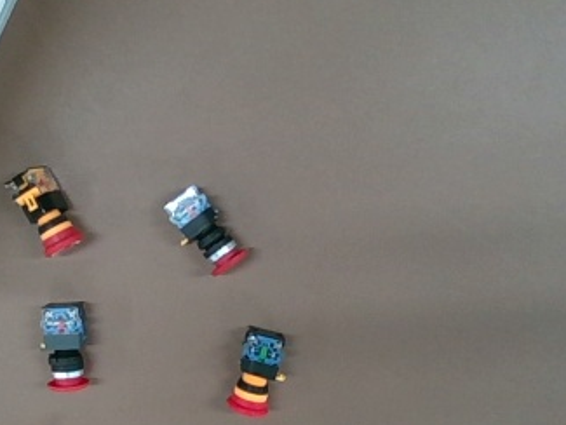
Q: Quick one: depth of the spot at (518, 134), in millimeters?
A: 627 millimeters
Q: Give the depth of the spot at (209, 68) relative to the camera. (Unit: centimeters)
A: 59.6 centimeters
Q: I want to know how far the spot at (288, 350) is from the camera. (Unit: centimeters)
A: 62.1 centimeters
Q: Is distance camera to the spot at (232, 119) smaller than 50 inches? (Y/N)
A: Y
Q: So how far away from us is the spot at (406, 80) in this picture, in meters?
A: 0.614 meters
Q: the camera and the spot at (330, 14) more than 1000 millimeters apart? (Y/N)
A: N
